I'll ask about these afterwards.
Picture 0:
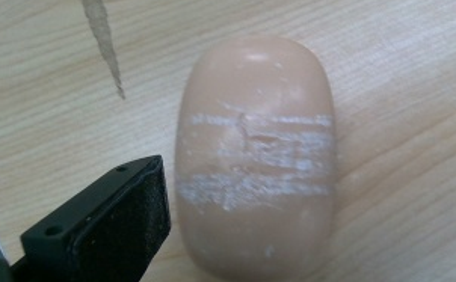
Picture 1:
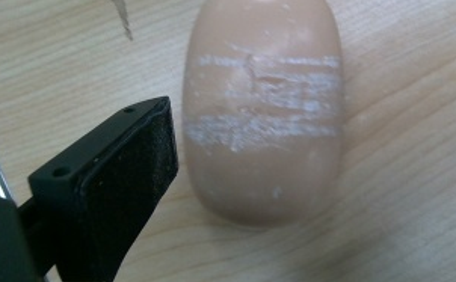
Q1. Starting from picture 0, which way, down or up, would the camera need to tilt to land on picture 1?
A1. Down.

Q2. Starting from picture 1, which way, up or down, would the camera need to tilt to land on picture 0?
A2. Up.

